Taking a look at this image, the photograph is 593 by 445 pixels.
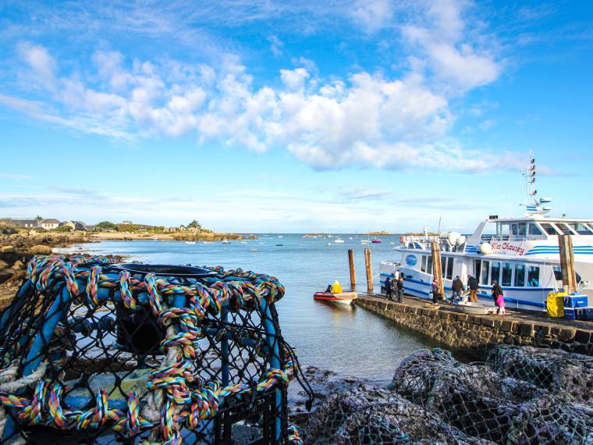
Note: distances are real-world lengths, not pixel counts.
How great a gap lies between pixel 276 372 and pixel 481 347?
14113 mm

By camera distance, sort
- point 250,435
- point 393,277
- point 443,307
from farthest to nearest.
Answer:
point 393,277, point 443,307, point 250,435

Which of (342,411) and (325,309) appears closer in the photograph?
(342,411)

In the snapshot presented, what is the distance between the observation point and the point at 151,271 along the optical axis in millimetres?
3504

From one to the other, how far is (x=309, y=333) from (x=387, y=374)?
609 centimetres

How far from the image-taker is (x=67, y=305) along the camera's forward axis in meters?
2.61

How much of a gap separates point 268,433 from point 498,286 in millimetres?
15450

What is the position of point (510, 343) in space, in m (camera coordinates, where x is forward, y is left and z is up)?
(14.02, -7.09, -4.02)

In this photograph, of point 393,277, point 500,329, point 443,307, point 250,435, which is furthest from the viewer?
point 393,277

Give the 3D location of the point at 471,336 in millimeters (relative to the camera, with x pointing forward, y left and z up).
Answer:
(15570, -6439, -4173)

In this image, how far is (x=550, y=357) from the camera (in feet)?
29.5

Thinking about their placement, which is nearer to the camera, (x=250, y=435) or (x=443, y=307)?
(x=250, y=435)

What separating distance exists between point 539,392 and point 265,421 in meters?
6.14

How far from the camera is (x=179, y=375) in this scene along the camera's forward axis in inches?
93.6

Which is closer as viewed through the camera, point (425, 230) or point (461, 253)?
point (461, 253)

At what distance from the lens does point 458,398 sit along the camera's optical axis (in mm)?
6816

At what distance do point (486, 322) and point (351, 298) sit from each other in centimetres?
1082

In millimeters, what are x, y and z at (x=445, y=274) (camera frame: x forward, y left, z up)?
(21297, -7513, -2609)

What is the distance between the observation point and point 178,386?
7.72ft

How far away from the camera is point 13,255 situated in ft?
123

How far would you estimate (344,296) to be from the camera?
2522 centimetres

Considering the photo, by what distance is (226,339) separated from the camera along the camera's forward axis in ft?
13.1

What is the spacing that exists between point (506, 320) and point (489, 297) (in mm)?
3813
